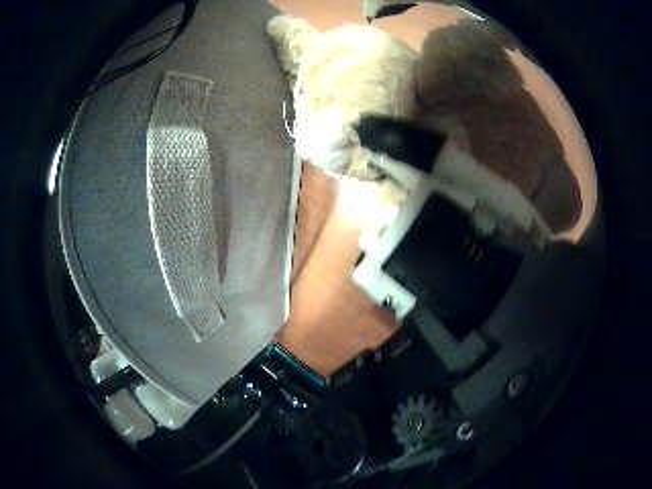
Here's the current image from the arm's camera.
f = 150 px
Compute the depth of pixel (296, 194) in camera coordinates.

5.2 inches

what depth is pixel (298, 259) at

6.1 inches

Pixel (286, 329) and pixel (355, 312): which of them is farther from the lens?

pixel (286, 329)

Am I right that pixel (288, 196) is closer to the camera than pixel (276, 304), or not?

yes

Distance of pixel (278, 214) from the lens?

4.8 inches

